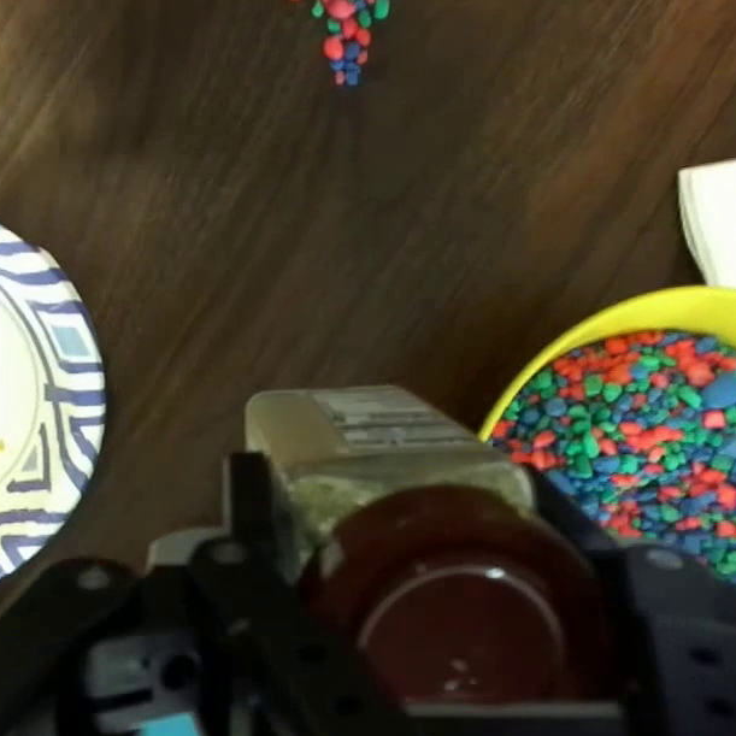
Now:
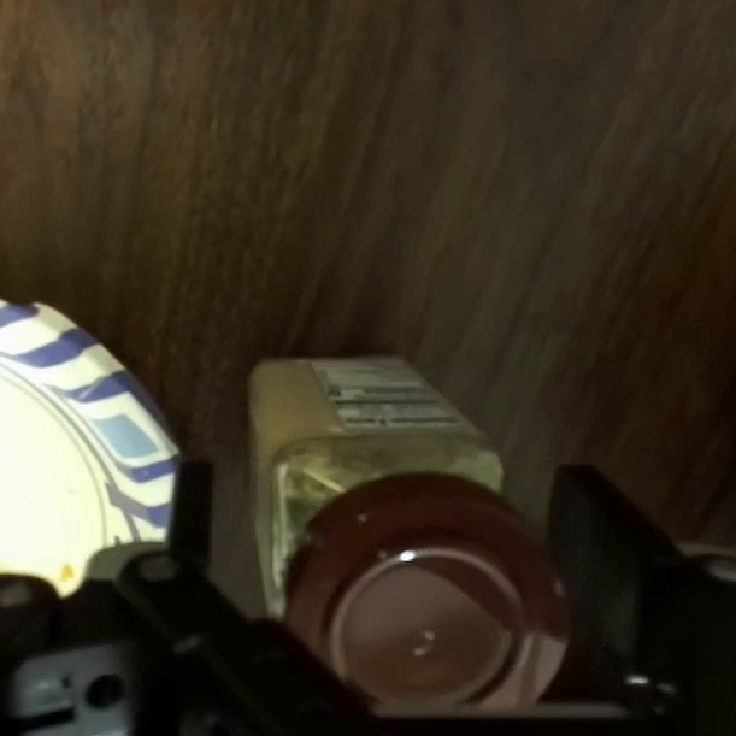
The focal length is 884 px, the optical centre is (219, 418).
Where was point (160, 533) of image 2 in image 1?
[77, 410]
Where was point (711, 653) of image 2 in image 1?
on the gripper
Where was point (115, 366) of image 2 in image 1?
[75, 296]
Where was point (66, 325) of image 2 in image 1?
[53, 264]
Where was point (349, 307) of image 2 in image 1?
[227, 313]
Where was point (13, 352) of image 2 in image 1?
[16, 272]
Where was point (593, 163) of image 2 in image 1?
[389, 262]
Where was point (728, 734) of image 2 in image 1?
on the gripper
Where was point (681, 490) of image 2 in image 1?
hidden
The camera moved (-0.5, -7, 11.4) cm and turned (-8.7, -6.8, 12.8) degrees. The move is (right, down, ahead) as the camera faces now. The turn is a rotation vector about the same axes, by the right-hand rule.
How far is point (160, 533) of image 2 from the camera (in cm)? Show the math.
Match in image 1: (77, 410)
Lens distortion: small
Corrected for the turn = (77, 410) rotated by (8.7, 6.8, -12.8) degrees = (168, 297)
Disparity in y = 297 - 533 = -236 px
Pixels from centre = 297 - 418 = -121 px
Depth = (focal length * move down - pixels from centre * move ahead) / disparity = (884 * (-7) - (-121) * 11.4) / (-236) = (-6188 - (-1379.4)) / (-236) = -4808.6 / (-236) = 20.4 cm
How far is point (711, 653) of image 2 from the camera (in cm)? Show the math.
Match in image 1: it moves with the camera, so can't triangulate
Depth by eye: about 9.6 cm
